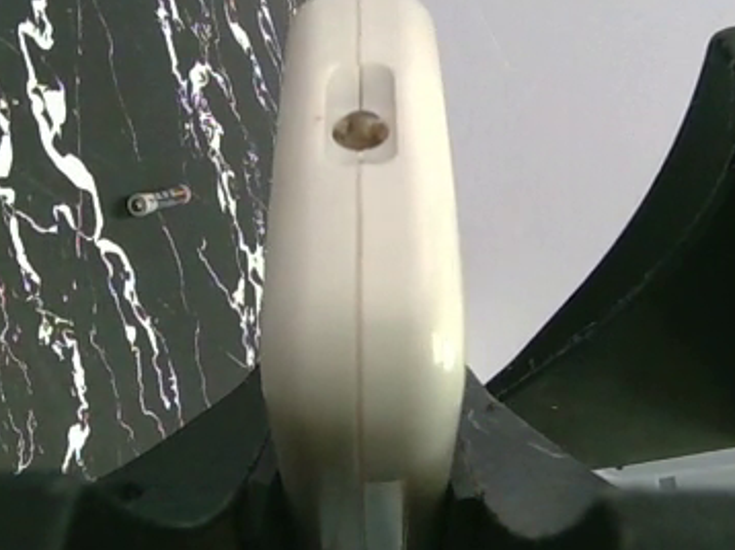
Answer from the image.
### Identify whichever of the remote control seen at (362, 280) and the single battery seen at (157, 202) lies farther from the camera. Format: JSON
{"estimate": "single battery"}

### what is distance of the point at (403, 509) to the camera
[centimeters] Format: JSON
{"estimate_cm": 7}

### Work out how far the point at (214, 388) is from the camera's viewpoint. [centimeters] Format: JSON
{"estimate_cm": 40}

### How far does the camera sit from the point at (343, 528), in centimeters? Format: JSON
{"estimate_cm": 7}

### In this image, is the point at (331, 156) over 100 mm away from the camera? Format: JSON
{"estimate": false}

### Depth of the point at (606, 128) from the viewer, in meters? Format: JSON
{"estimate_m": 0.71}

